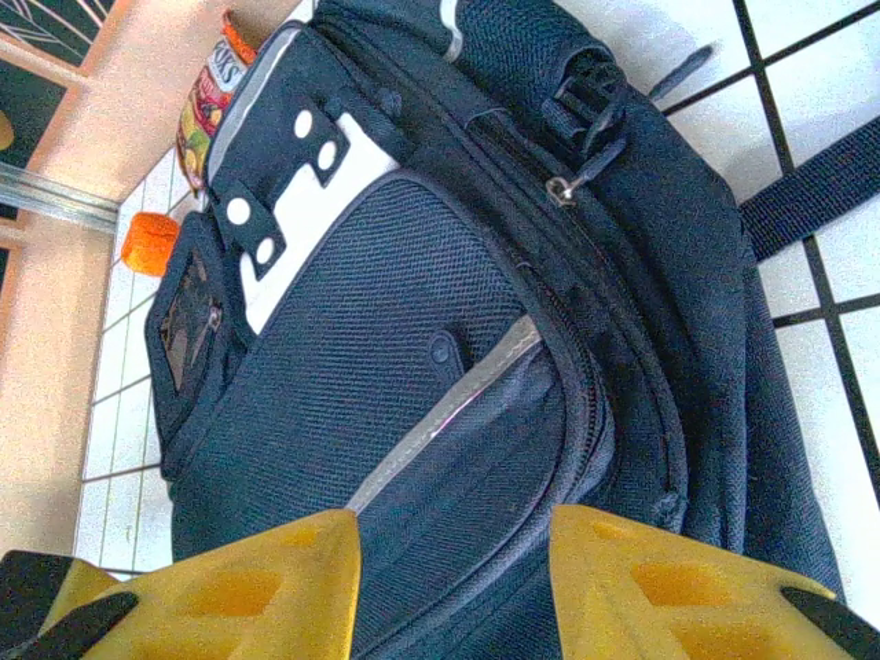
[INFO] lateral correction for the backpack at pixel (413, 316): left
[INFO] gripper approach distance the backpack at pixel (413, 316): 0.108 meters
